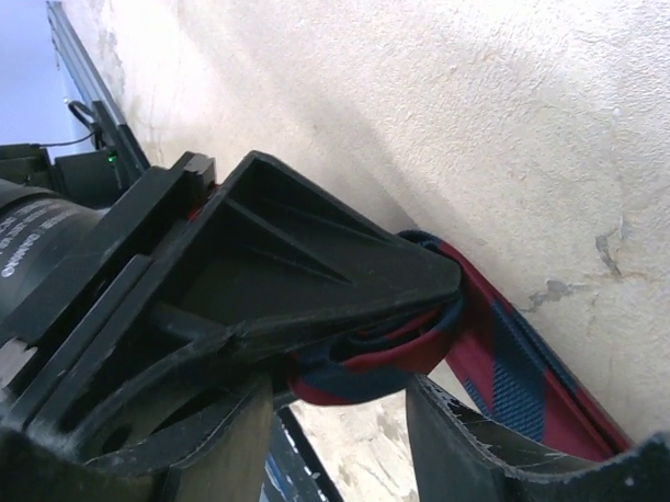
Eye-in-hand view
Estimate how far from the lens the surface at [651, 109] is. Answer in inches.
about 4.2 inches
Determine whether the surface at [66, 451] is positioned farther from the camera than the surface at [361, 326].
no
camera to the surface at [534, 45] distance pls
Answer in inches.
about 4.9 inches
